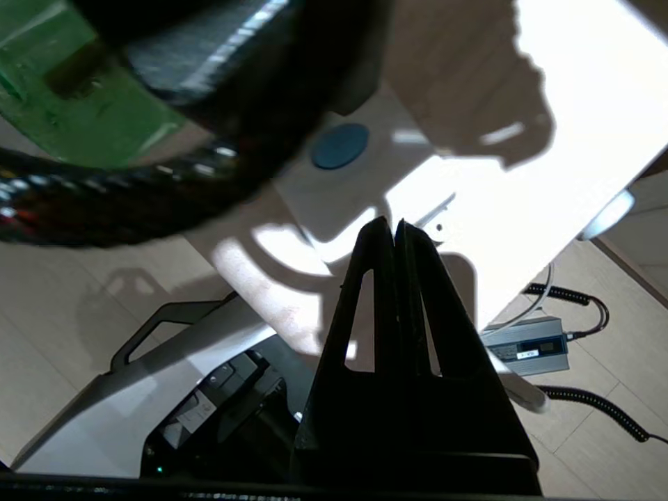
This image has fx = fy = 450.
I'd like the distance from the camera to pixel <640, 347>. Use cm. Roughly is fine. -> ~83 cm
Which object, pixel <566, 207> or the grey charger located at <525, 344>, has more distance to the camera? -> the grey charger located at <525, 344>
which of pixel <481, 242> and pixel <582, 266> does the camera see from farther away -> pixel <582, 266>
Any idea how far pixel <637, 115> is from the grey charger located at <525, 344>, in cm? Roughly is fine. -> ~77 cm
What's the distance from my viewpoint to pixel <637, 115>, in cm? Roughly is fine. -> ~18 cm
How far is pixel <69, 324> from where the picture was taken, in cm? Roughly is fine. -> ~108 cm
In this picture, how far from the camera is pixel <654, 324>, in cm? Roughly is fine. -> ~83 cm
